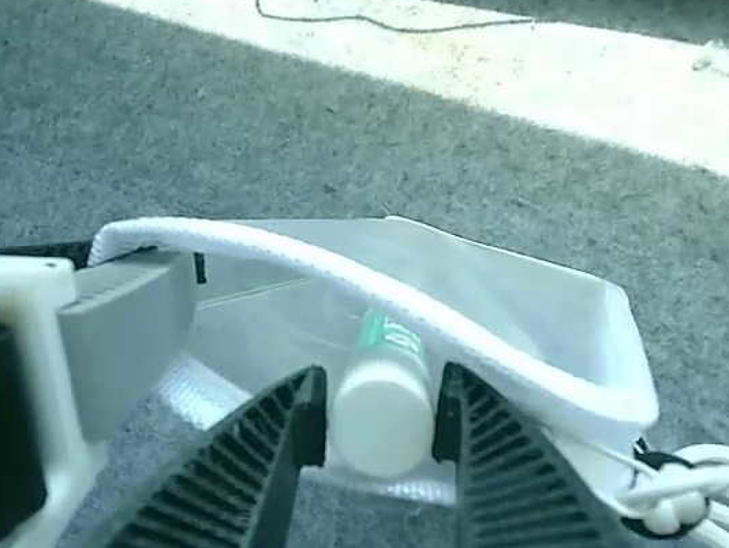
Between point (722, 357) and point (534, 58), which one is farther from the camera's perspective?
point (534, 58)

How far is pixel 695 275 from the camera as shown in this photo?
29.2 centimetres

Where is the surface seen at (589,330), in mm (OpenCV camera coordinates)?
(106, 26, 290)

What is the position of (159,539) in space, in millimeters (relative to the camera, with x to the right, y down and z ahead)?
(-27, 35, 82)

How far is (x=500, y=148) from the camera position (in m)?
0.343

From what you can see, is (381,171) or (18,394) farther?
(381,171)

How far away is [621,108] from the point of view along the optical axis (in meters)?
0.329

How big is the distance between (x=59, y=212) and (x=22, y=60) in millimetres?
155

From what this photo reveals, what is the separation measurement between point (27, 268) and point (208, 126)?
0.336 metres

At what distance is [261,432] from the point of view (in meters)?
0.108

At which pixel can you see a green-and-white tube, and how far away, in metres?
[381, 421], 0.123 metres

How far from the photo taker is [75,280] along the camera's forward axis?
0.116m

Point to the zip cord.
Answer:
[696,488]

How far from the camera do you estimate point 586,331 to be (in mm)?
291

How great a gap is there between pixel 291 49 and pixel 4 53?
260 millimetres

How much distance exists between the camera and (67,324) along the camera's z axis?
0.325ft

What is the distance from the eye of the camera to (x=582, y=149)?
329 mm

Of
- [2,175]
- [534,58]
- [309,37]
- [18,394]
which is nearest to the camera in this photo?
[18,394]

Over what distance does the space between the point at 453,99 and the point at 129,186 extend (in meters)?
0.222
